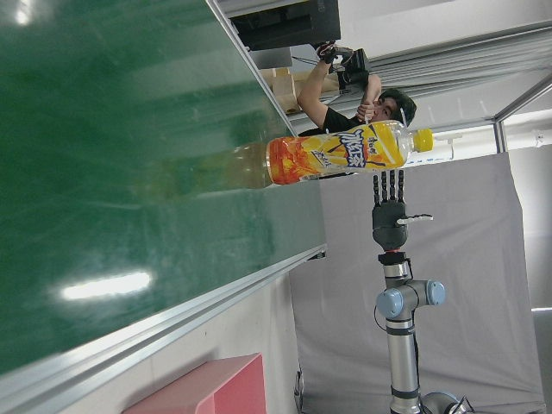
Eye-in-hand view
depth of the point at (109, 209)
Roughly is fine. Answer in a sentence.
Its depth is about 0.2 m.

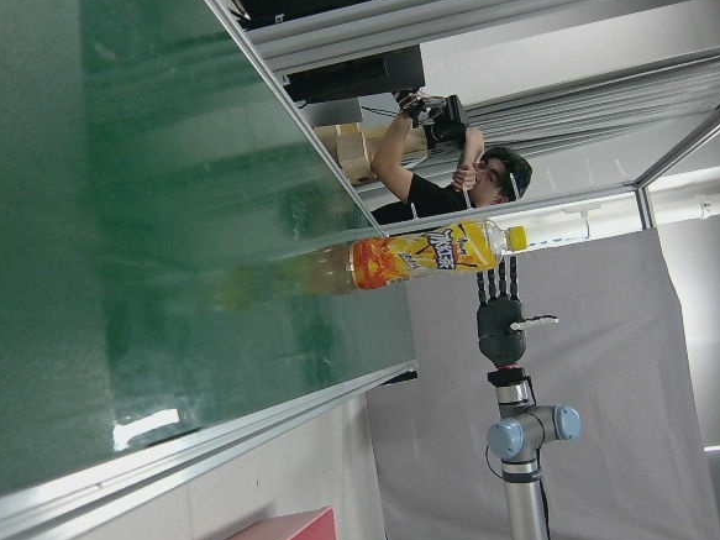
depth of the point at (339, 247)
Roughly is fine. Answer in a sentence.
Its depth is about 0.7 m.

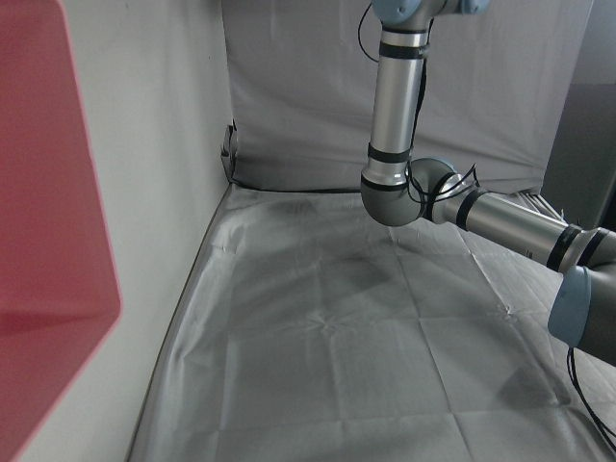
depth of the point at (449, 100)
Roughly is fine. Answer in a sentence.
Its depth is about 1.2 m.

